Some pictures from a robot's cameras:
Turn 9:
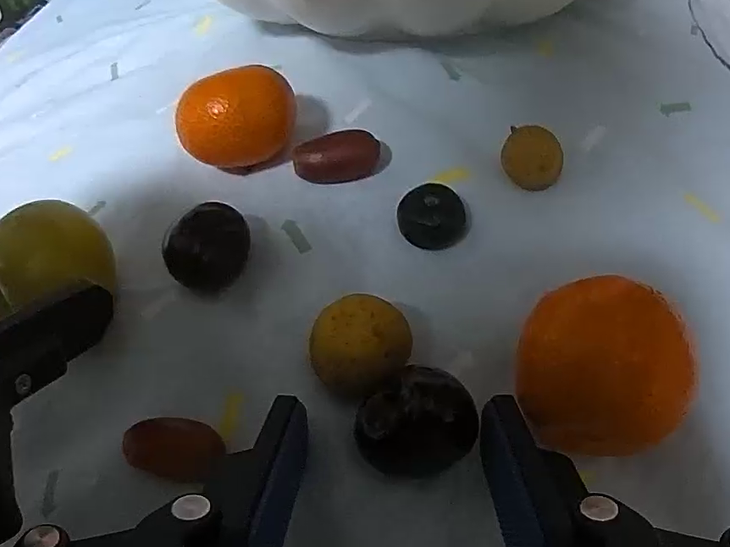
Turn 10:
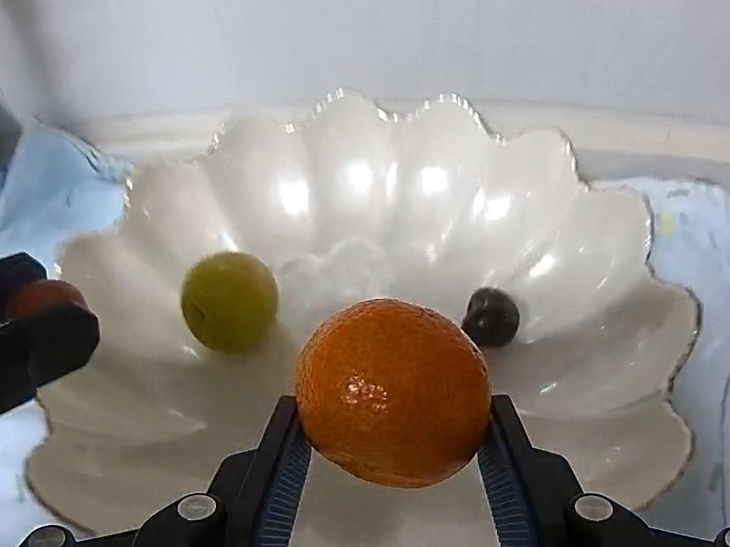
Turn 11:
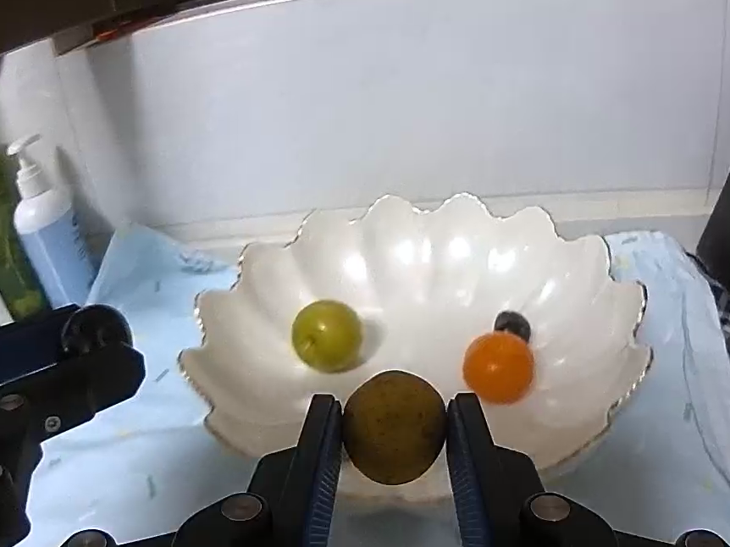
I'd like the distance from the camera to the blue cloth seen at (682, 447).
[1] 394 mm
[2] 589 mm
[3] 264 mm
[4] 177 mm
3
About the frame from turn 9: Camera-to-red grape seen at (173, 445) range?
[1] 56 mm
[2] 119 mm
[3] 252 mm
2
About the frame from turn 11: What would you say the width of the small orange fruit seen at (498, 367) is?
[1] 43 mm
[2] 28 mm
1
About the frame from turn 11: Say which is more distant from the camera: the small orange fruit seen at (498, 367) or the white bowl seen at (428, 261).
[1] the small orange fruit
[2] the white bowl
2
